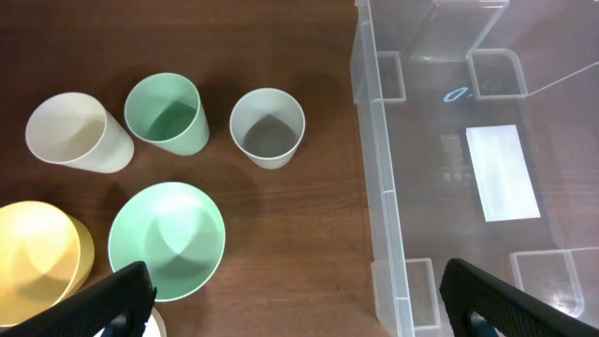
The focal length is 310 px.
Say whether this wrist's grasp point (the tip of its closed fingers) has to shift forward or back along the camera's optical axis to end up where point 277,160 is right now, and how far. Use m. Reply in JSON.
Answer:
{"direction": "forward", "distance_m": 0.219}

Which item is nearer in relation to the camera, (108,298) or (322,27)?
(108,298)

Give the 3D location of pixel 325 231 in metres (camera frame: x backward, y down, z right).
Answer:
(-0.368, 0.075, 0.030)

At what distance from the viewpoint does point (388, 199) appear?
24.4 cm

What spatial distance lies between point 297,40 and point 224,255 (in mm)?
308

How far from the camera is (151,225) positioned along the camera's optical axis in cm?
36.0

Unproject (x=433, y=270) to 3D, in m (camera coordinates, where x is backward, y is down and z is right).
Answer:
(-0.359, 0.120, 0.158)

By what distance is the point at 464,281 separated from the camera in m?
0.084

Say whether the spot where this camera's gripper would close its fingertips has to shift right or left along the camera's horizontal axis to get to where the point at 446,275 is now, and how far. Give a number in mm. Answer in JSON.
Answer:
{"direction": "right", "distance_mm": 47}

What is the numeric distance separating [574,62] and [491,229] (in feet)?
0.715

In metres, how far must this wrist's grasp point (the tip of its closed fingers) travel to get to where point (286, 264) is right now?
0.274

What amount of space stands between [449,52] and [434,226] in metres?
0.240

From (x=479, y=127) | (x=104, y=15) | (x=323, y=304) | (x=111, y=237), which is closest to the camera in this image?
(x=111, y=237)

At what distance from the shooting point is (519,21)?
0.372m

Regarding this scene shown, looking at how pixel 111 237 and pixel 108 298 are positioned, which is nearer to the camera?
pixel 108 298

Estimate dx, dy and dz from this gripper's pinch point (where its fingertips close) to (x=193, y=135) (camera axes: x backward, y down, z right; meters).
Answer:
(-0.231, -0.070, -0.114)

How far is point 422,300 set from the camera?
1.150 ft

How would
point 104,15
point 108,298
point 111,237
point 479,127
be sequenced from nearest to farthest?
1. point 108,298
2. point 111,237
3. point 479,127
4. point 104,15

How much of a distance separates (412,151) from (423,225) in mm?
95

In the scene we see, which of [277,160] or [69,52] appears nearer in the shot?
[277,160]

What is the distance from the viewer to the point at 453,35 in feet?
1.268

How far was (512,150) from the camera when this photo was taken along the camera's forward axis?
39.8cm

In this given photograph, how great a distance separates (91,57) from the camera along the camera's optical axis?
0.418m

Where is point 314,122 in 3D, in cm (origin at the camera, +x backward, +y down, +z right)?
(-40.4, -6.2, 1.8)

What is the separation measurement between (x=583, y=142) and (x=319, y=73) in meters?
0.364

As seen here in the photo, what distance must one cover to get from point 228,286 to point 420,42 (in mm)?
390

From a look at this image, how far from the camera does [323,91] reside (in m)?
0.415
